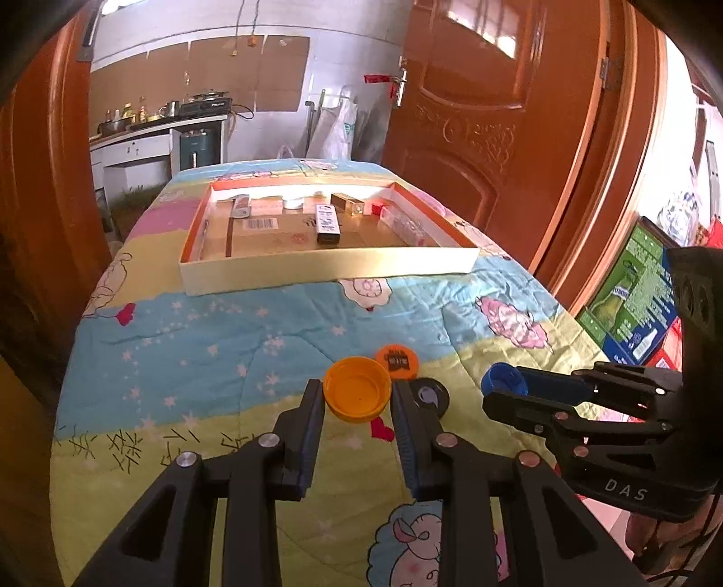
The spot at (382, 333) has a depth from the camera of 0.210 meters.
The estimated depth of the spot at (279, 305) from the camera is 0.215 meters.
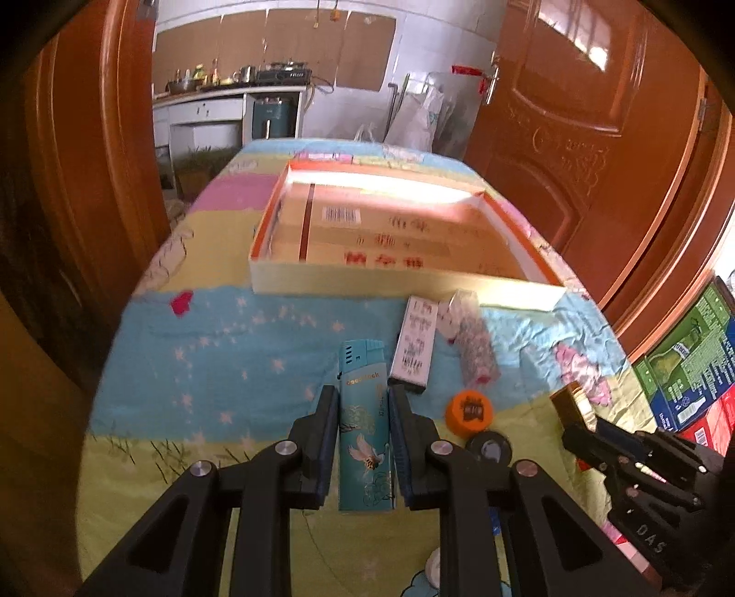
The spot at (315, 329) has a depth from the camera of 0.196 meters.
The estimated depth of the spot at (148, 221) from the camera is 0.203 meters.
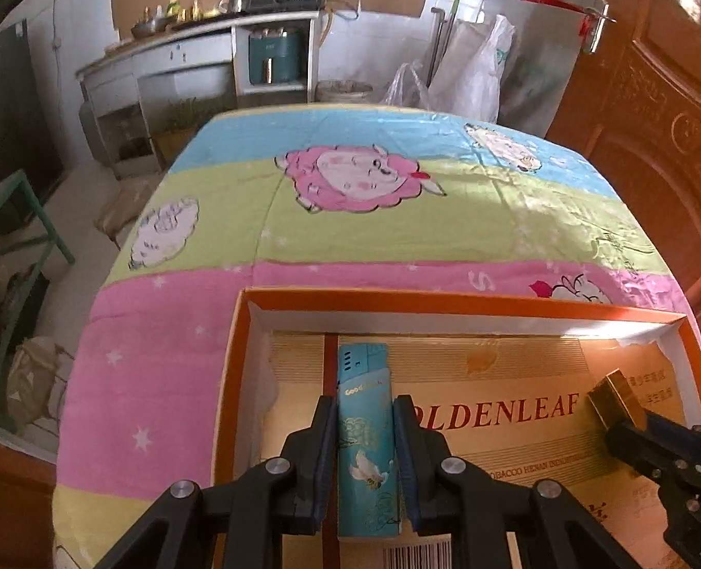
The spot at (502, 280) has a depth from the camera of 0.180 meters.
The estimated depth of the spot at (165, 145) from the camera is 1.321 meters.
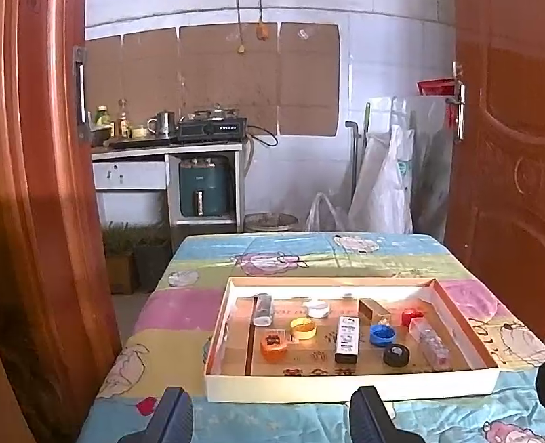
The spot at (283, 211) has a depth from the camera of 2.398 meters.
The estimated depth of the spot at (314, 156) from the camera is 2.340 meters.
